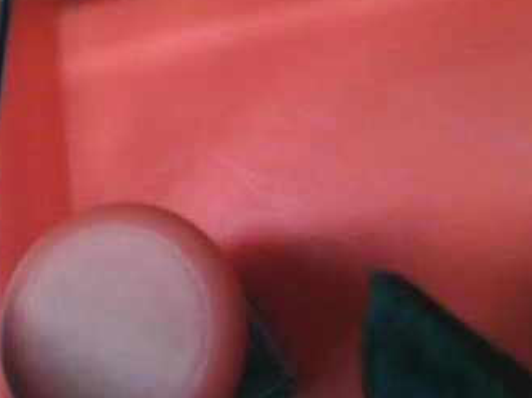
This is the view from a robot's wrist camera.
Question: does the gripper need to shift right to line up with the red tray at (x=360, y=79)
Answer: yes

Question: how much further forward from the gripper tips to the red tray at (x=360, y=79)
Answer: 10 centimeters

